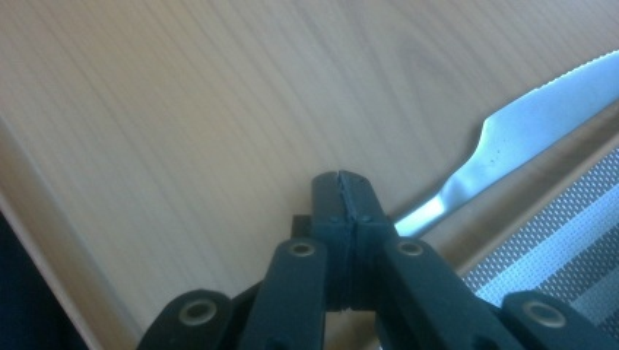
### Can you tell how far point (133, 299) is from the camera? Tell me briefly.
The distance from the camera to point (133, 299) is 113 mm.

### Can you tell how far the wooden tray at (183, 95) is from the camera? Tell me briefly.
The distance from the camera to the wooden tray at (183, 95) is 121 mm.

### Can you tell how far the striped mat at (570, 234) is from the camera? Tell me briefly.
The distance from the camera to the striped mat at (570, 234) is 118 mm.

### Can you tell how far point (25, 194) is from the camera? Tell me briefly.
The distance from the camera to point (25, 194) is 116 mm.

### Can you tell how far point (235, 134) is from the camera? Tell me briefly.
The distance from the camera to point (235, 134) is 120 mm.

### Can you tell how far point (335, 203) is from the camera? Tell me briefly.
The distance from the camera to point (335, 203) is 83 mm.

